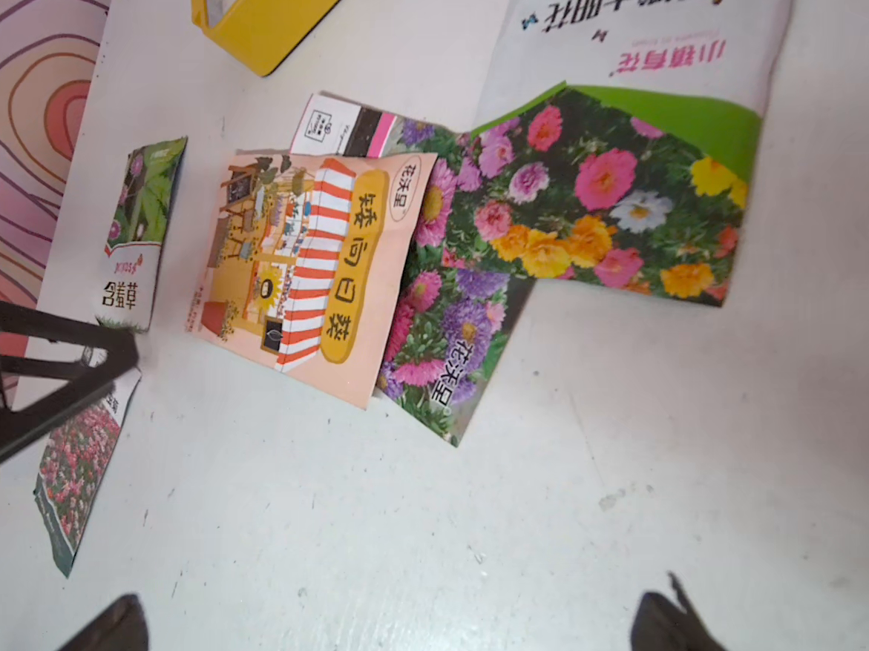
For a straight-on approach to the orange shopfront seed packet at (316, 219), shift the end effector 4.6 centimetres left and 2.0 centimetres up.
Seen from the camera, the orange shopfront seed packet lies at a depth of 27.6 centimetres.
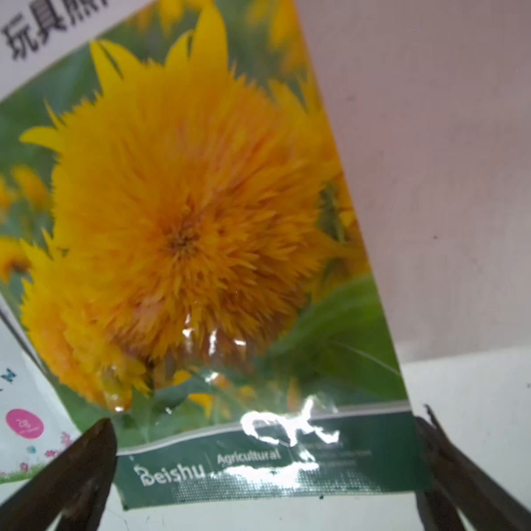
For a straight-on approach to the sunflower packet at (117, 139), shift the end effector 4.3 centimetres left and 8.0 centimetres up.
Seen from the camera, the sunflower packet at (117, 139) lies at a depth of 8.5 centimetres.
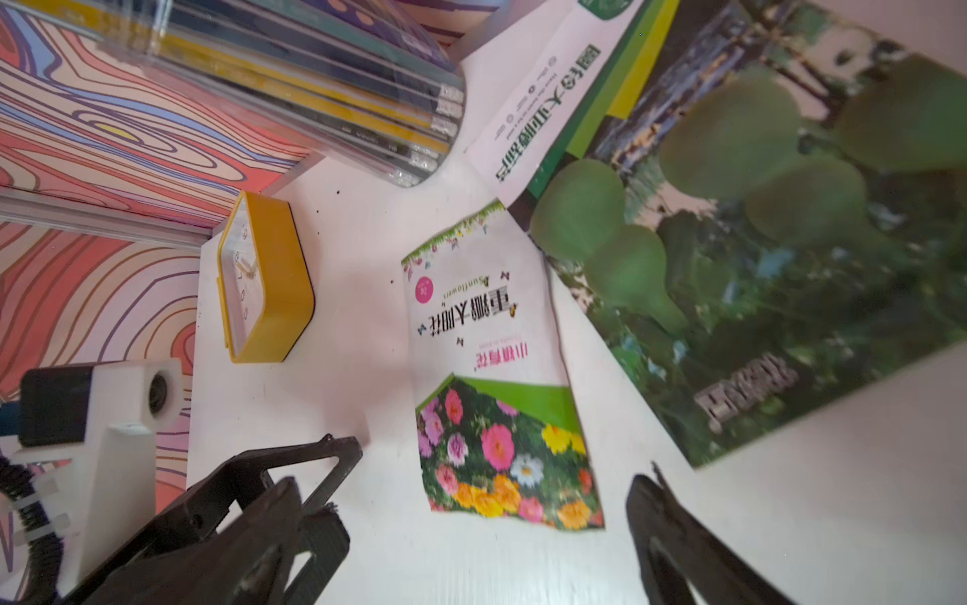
Seen from the camera, the sunflower packet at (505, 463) lies at a depth of 17.3 centimetres.
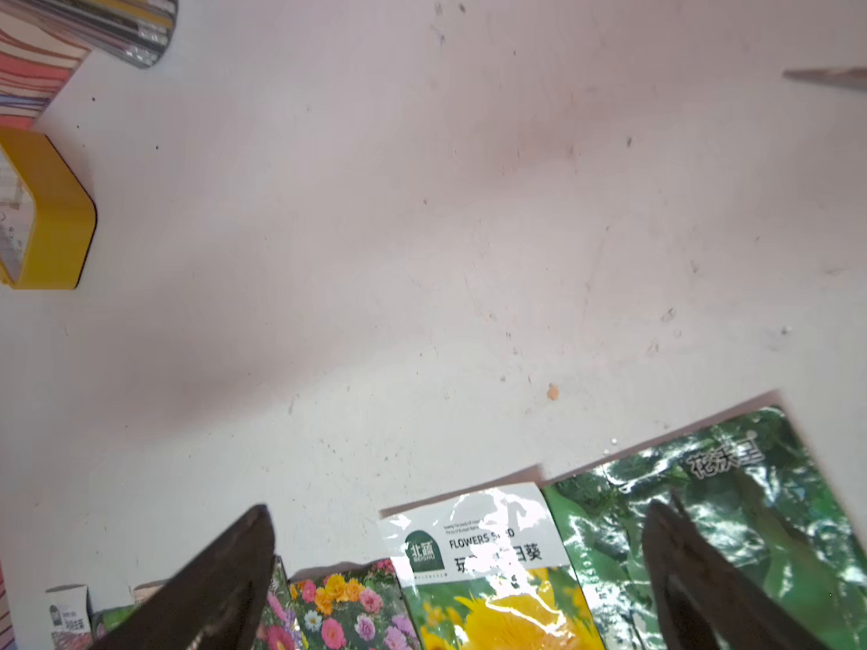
Seen from the camera, the sunflower packet at (494, 596) lies at a depth of 22.0 centimetres.
